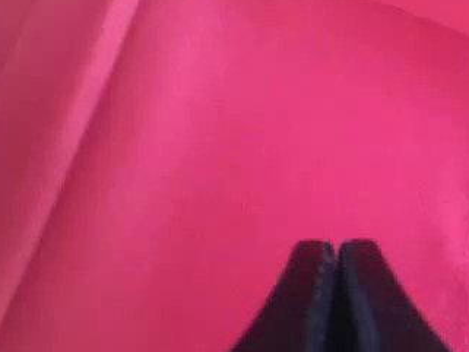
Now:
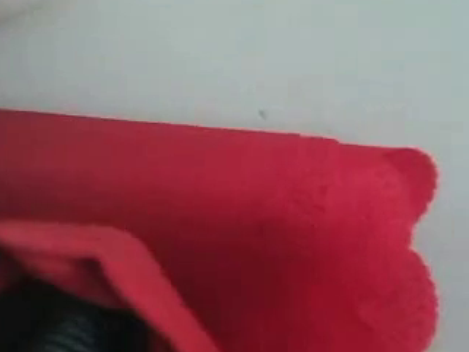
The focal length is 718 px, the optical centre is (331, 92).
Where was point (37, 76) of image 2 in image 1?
out of view
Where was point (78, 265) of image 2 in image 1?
on the gripper
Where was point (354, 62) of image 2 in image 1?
out of view
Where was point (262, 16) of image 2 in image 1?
out of view
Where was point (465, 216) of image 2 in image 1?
out of view
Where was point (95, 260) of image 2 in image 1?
on the gripper
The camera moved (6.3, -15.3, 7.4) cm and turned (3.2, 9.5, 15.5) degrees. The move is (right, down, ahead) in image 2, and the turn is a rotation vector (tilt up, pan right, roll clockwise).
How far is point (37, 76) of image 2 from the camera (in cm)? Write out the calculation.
Match in image 1: out of view, so can't triangulate
Depth by eye: about 21.3 cm
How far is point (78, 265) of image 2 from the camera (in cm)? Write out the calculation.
Match in image 1: it moves with the camera, so can't triangulate
Depth by eye: about 10.3 cm
